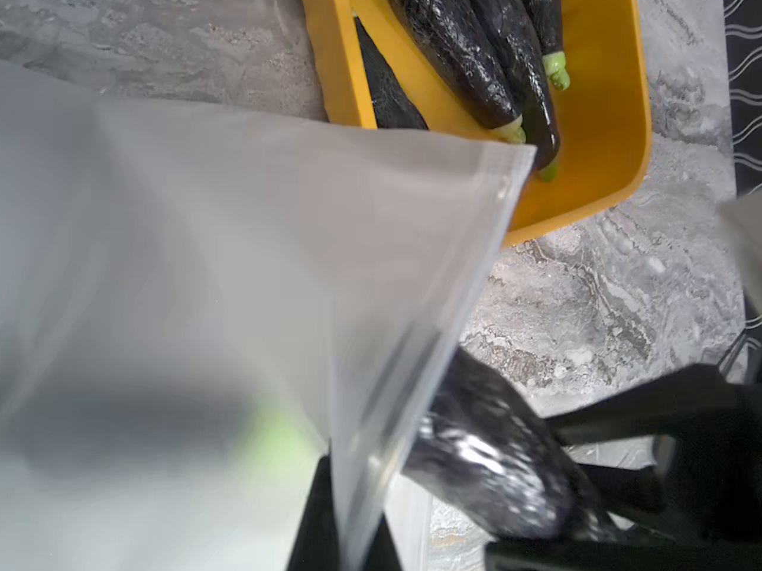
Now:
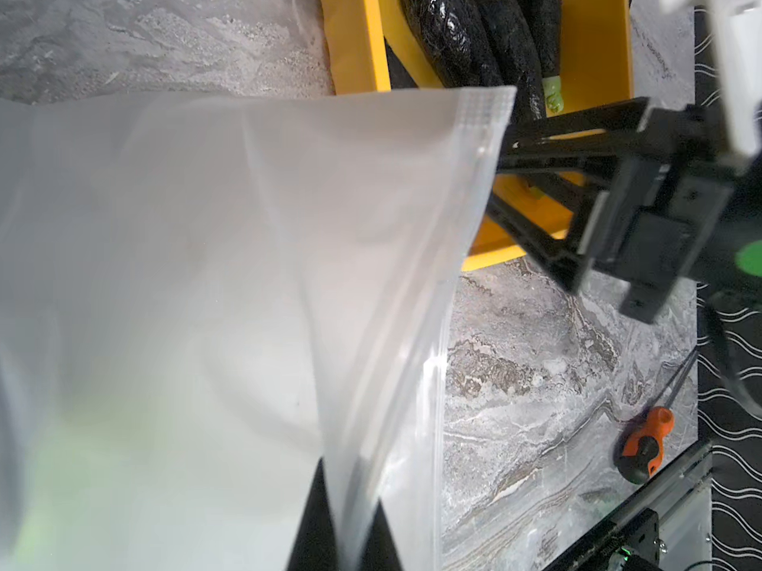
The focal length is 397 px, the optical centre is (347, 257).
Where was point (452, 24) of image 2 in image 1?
[438, 9]
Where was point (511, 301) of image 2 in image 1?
[526, 290]
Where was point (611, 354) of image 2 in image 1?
[644, 342]
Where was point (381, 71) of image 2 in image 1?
[356, 63]
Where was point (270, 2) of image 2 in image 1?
[252, 7]
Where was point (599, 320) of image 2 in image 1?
[627, 305]
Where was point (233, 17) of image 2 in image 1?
[215, 25]
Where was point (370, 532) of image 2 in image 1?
on the gripper
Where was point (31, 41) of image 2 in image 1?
[22, 67]
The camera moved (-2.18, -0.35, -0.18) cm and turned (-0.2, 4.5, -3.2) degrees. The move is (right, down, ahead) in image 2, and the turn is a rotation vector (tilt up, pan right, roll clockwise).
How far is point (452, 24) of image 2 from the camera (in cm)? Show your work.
Match in image 1: (438, 9)
Lens distortion: small, but non-square pixels can throw off triangulation
Depth by eye ≈ 25.4 cm
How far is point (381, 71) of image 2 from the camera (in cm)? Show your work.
Match in image 1: (356, 63)
Lens distortion: small, but non-square pixels can throw off triangulation
Depth by eye ≈ 19.0 cm
